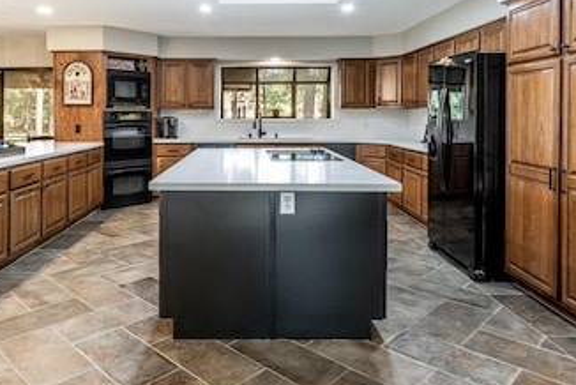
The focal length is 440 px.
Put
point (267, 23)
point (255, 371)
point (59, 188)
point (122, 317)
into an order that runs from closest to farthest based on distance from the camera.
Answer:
point (255, 371) → point (122, 317) → point (59, 188) → point (267, 23)

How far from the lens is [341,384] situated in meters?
2.20

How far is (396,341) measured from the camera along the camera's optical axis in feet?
8.58

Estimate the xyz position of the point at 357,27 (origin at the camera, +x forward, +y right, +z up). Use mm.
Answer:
(5652, 896, 2229)

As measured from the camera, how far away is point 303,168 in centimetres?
286

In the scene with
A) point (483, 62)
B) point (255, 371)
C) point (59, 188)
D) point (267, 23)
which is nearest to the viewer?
point (255, 371)

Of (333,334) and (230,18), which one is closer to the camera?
(333,334)

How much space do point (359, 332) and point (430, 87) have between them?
2505 mm

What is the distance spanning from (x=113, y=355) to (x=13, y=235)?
1788 mm

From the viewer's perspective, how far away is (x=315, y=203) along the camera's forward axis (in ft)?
8.07

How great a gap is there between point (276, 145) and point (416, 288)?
325 centimetres

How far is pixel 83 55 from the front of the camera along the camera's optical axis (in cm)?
515

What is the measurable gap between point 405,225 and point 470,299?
195cm

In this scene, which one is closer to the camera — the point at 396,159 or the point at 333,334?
the point at 333,334

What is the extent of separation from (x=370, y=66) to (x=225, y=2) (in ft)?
9.32

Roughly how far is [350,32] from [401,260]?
347 cm

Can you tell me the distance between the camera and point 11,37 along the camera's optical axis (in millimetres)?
6039

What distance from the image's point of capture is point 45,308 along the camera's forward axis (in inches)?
109

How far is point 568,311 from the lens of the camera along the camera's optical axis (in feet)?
9.69

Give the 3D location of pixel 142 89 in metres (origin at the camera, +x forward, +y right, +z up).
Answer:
(5.74, -2.06, 1.46)

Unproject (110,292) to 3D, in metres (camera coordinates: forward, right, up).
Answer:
(3.05, -1.26, -0.67)

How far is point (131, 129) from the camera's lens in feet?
18.6

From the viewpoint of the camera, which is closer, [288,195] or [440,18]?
[288,195]
